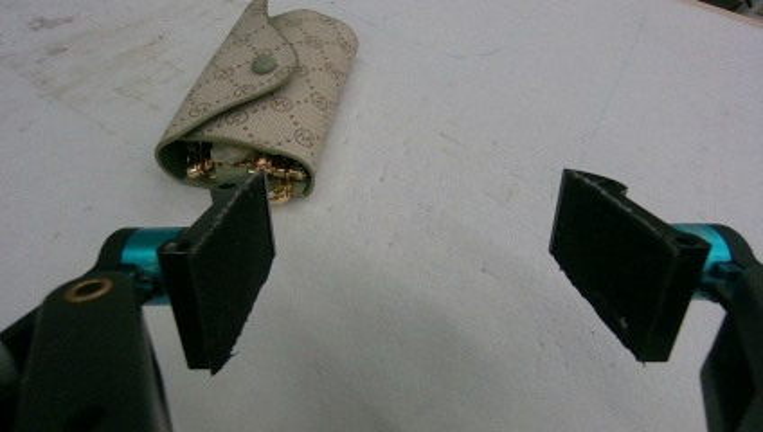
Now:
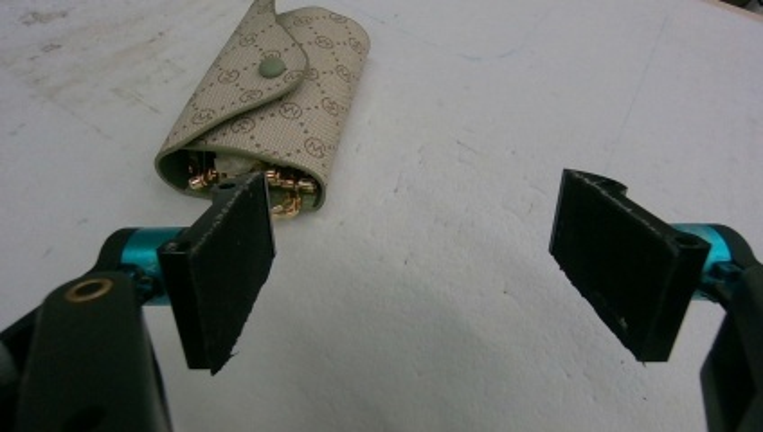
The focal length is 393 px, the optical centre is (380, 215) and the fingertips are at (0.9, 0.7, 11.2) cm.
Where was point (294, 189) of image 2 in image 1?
[285, 177]
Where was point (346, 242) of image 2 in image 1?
[334, 226]
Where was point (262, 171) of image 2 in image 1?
[256, 161]
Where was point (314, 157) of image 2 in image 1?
[303, 146]
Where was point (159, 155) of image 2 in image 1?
[158, 146]
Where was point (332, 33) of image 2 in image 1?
[321, 33]
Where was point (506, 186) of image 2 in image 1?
[487, 174]
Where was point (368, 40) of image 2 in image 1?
[356, 40]
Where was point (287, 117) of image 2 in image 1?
[278, 110]
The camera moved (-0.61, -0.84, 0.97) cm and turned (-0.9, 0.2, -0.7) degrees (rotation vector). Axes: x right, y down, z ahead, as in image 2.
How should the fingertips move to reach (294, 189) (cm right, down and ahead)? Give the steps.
Match in image 1: (285, 177)
Lens distortion: small
Corrected for the turn = (285, 177) rotated by (0.9, -0.2, 0.7) degrees = (284, 170)
Parallax in y = 170 - 189 = -19 px
Pixels from centre = 170 - 215 = -45 px
Depth = (focal length * move down - pixels from centre * move ahead) / parallax = (393 * (-0.84) - (-45) * 0.97) / (-19) = (-330.12 - (-43.65)) / (-19) = -286.47 / (-19) = 15.1 cm
Right of the camera = (x - centre x) * depth / focal length = (294 - 380) * 15.1 / 393 = -3.3 cm
Down from the camera = (y - centre y) * depth / focal length = (189 - 215) * 15.1 / 393 = -1.0 cm
From the fingertips = (right, down, depth) - fingertips = (-3.3, -1.0, 15.1) - (0.9, 0.7, 11.2) = (-4.2, -1.7, 3.9) cm
Between the fingers? no
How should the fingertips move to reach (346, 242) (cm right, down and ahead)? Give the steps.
Match in image 1: (334, 226)
Lens distortion: small
Corrected for the turn = (334, 226) rotated by (0.9, -0.2, 0.7) degrees = (333, 219)
Parallax in y = 219 - 242 = -23 px
Pixels from centre = 219 - 215 = 4 px
Depth = (focal length * move down - pixels from centre * move ahead) / parallax = (393 * (-0.84) - 4 * 0.97) / (-23) = (-330.12 - 3.88) / (-23) = -334 / (-23) = 14.5 cm
Right of the camera = (x - centre x) * depth / focal length = (346 - 380) * 14.5 / 393 = -1.3 cm
Down from the camera = (y - centre y) * depth / focal length = (242 - 215) * 14.5 / 393 = 1.0 cm
From the fingertips = (right, down, depth) - fingertips = (-1.3, 1.0, 14.5) - (0.9, 0.7, 11.2) = (-2.2, 0.3, 3.3) cm
Between the fingers? no
